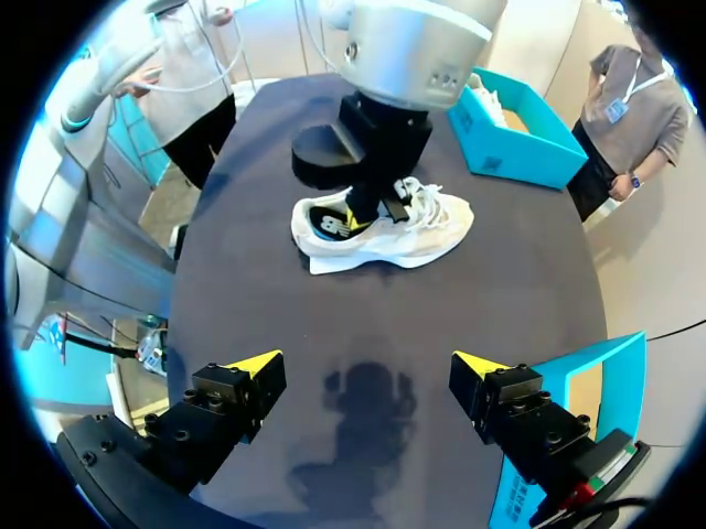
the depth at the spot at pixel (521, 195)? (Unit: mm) 429 millimetres
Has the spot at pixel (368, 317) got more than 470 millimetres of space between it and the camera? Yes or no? no
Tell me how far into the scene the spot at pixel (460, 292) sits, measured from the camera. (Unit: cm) 35.9 centimetres
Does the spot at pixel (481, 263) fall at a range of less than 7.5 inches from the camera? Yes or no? no
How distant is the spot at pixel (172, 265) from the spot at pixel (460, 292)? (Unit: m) 0.915 metres
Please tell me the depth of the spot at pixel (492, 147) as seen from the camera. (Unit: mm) 362 millimetres
